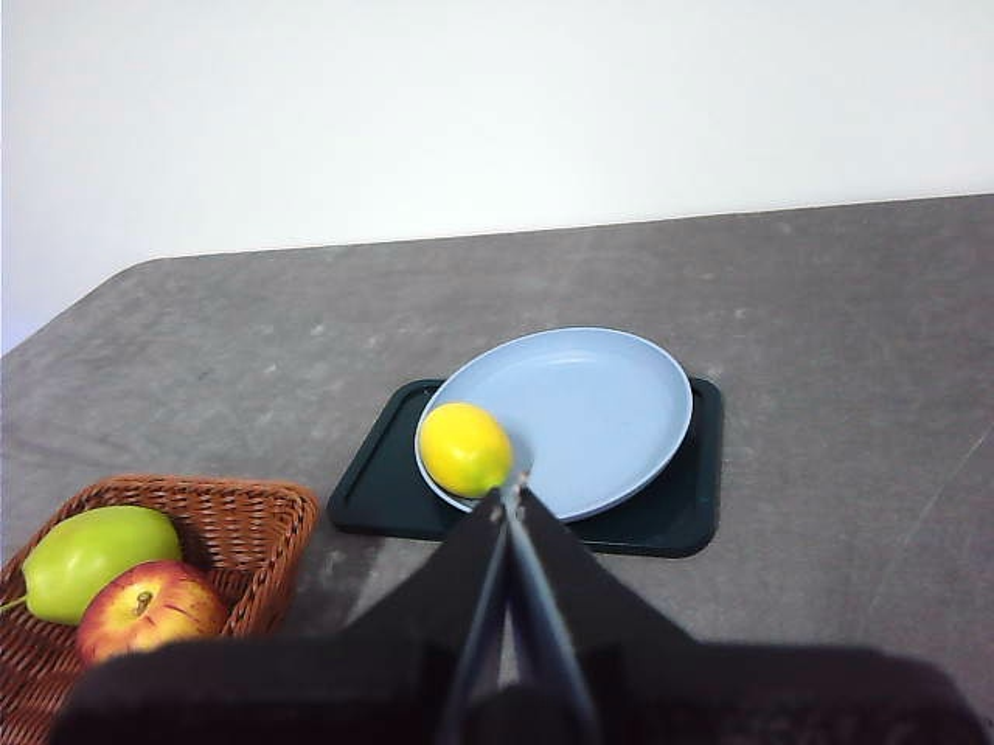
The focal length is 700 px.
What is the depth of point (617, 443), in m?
0.49
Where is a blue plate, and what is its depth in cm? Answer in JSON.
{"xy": [606, 407], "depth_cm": 51.8}
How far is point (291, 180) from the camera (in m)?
0.88
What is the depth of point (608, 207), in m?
0.79
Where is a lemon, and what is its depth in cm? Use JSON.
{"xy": [465, 447], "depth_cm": 45.2}
